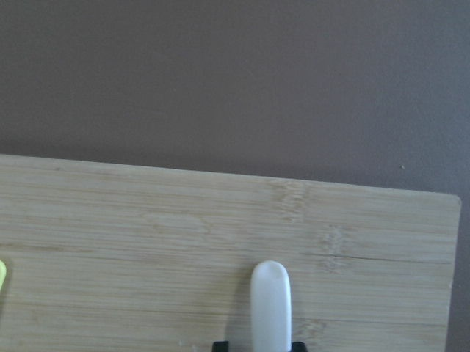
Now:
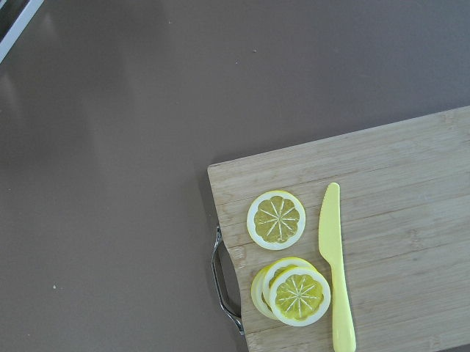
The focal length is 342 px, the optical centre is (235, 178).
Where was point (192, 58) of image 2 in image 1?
out of view
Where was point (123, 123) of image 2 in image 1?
out of view
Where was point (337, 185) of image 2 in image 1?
[2, 266]
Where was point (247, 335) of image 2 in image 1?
out of view
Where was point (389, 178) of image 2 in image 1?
[127, 285]
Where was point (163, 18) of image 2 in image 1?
out of view
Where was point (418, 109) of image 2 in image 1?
[249, 159]
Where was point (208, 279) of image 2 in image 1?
out of view
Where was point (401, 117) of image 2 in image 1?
[210, 164]
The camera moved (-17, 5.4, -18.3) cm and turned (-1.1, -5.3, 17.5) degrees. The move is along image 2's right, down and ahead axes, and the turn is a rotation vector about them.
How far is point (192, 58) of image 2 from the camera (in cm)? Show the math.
Same point in image 1: out of view, so can't triangulate
Estimated depth ~ 34.9 cm
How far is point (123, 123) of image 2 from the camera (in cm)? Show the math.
Same point in image 1: out of view, so can't triangulate
Estimated depth ~ 35.1 cm
